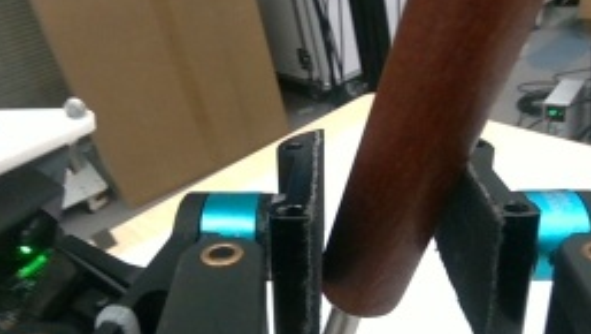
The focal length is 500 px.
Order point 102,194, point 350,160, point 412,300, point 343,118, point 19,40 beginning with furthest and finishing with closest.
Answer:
1. point 19,40
2. point 102,194
3. point 343,118
4. point 350,160
5. point 412,300

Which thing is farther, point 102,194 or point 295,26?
point 295,26

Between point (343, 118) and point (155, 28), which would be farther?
point (155, 28)

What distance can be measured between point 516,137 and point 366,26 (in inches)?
39.07

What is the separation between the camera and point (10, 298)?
15.7 cm

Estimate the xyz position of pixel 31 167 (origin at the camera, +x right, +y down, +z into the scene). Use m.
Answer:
(-0.078, 0.000, 0.154)

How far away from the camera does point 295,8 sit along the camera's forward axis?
2.18 m

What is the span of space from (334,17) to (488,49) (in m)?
1.48

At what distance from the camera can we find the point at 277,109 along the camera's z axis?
2.18 metres

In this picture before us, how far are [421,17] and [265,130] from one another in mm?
2130

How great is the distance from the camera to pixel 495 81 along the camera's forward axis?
0.249 ft

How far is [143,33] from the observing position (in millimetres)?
1831

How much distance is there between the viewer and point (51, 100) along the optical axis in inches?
93.46

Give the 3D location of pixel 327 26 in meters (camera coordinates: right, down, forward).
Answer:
(0.094, -0.398, 1.405)

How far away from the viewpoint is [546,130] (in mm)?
1676

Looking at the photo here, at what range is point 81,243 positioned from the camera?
18.1 centimetres

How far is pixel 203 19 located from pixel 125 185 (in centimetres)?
70.8

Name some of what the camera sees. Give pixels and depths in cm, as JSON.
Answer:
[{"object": "handle", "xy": [463, 51], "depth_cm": 7.2}]
